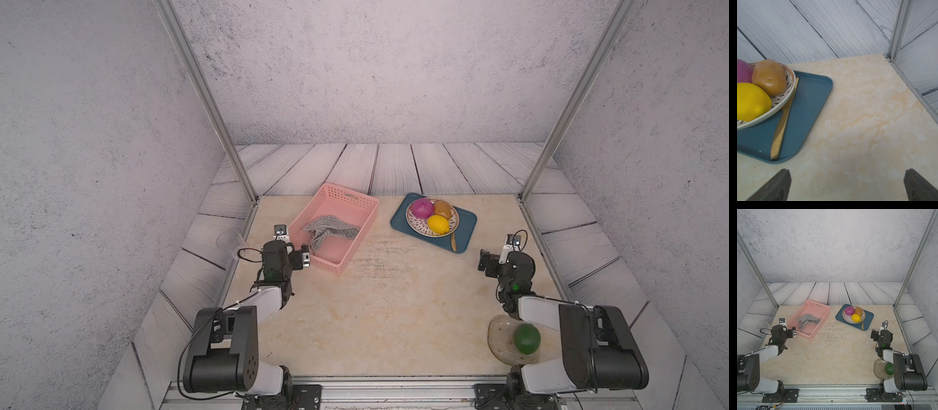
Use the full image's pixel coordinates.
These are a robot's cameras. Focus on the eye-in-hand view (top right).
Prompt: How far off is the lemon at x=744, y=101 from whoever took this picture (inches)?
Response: I'd say 8.0 inches.

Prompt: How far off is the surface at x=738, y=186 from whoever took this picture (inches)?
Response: I'd say 6.9 inches.

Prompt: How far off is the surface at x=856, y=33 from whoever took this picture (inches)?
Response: I'd say 15.4 inches.

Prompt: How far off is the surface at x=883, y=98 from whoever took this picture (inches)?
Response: I'd say 10.2 inches.

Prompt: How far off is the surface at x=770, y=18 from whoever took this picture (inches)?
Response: I'd say 14.0 inches.

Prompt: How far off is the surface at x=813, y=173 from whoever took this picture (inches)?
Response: I'd say 6.9 inches.

